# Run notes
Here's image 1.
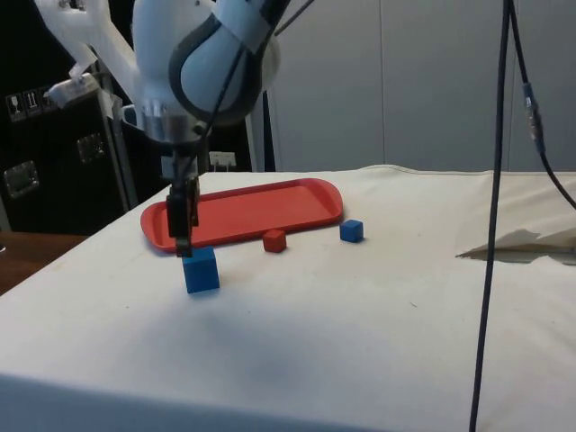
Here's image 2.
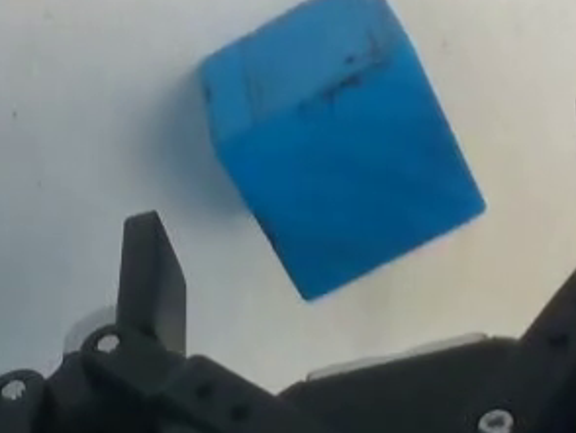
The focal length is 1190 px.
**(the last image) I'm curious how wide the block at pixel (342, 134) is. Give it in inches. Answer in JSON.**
{"value_in": 1.8}

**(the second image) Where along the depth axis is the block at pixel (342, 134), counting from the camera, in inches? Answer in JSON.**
{"value_in": 9.9}

